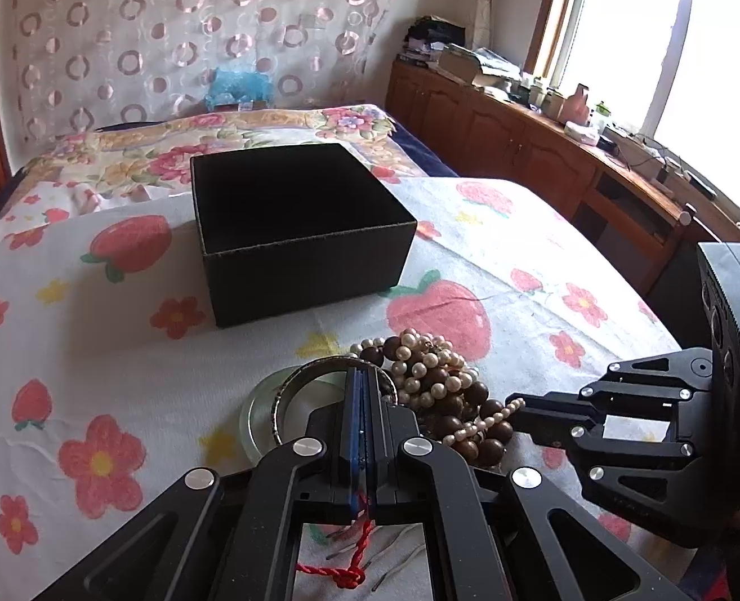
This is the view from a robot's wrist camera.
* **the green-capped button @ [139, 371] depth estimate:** Not in the image
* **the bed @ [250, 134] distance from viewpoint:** 106 cm
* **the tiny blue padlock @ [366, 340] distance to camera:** No tiny blue padlock in view
